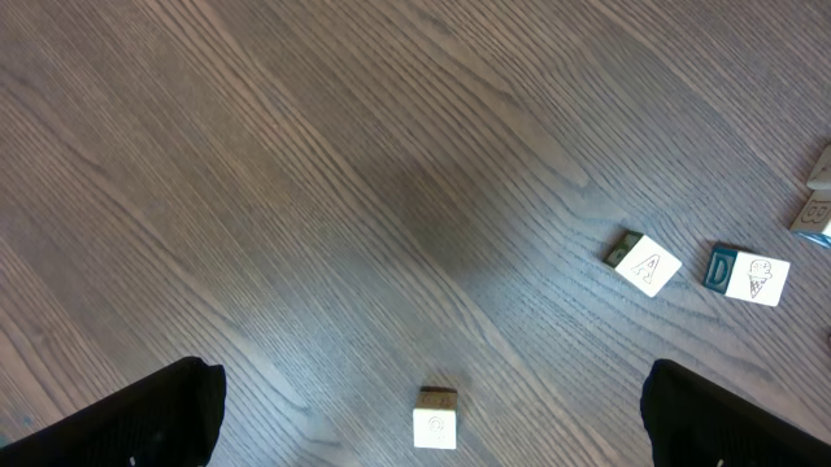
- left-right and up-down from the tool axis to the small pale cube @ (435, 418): 14 mm to the right; 179 mm down
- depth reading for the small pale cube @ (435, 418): 302 mm
